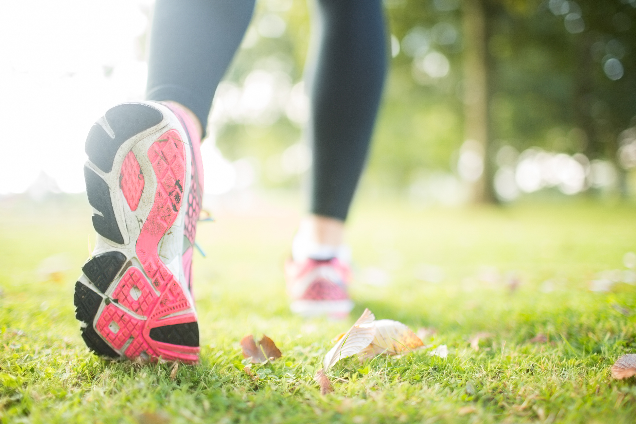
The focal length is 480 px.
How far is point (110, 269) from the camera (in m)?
0.374
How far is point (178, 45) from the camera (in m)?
0.454
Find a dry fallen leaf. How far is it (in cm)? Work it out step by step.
Position in the image: (373, 339)
Edge pixels: (327, 352), (413, 333)
Span in pixels = sqrt((413 - 327)**2 + (352 - 333)**2) = 88 px
Physical span ~ 7.5 cm
Distance from the camera = focal length * physical span / span in pixels = 480 * 7.5 / 88 = 40.9 cm
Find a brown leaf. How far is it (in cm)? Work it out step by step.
Position in the image: (392, 339)
Edge pixels: (362, 350), (419, 337)
Span in pixels = sqrt((419 - 362)**2 + (350 - 337)**2) = 58 px
Physical span ~ 5.0 cm
Distance from the camera = focal length * physical span / span in pixels = 480 * 5.0 / 58 = 41.4 cm
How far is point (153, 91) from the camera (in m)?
0.445
